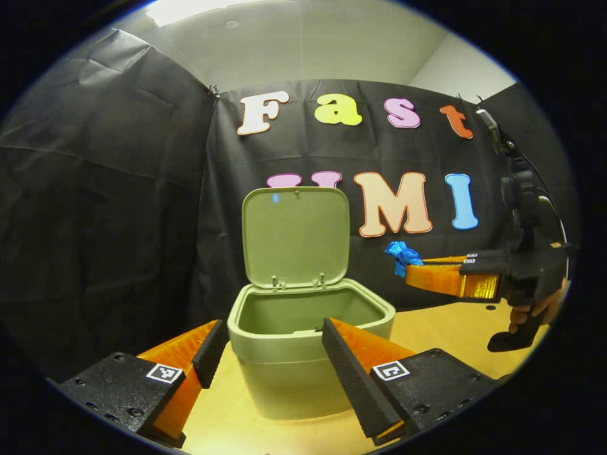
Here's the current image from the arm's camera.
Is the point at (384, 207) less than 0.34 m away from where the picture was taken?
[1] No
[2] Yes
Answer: [1] No
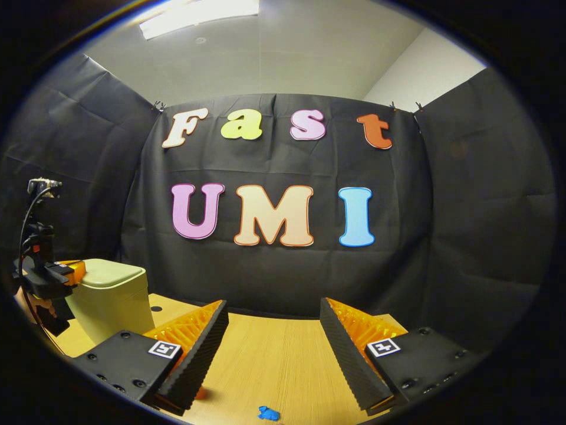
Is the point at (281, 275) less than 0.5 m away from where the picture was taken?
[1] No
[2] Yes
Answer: [1] No
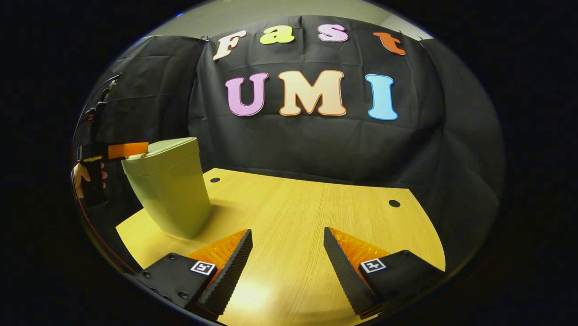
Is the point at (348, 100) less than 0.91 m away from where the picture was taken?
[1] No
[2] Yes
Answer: [2] Yes
